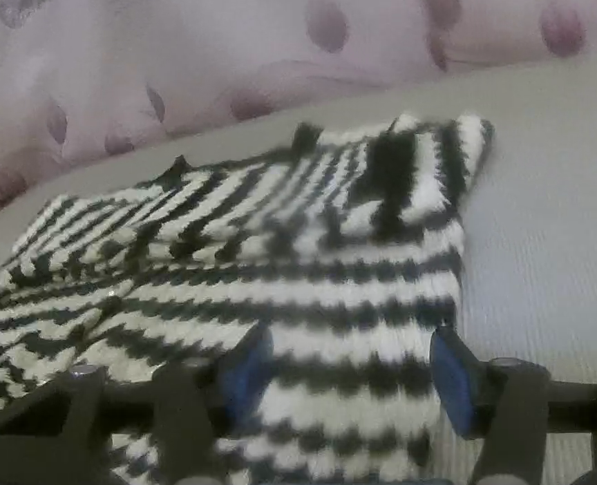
> The spot at [561, 59] closer than 30 centimetres to the lens?
a: No
b: Yes
a: No
> the camera and the spot at [242, 75] more than 98 centimetres apart?
a: Yes
b: No
b: No
> Need depth of the spot at [70, 166] from the camera.
a: 87.3 centimetres
b: 20.7 centimetres
c: 42.5 centimetres
a: 87.3 centimetres
